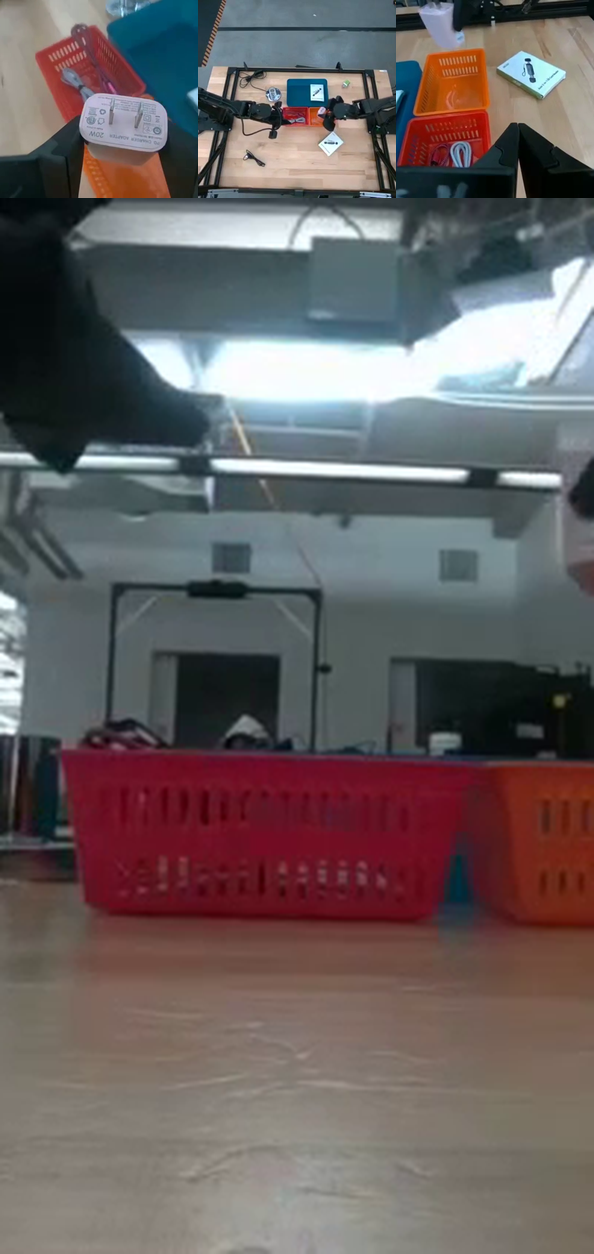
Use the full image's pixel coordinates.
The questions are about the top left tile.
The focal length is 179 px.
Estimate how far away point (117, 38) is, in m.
0.305
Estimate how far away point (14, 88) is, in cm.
33.2
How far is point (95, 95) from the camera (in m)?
0.092
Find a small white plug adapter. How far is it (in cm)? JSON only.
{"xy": [125, 127], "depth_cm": 8.4}
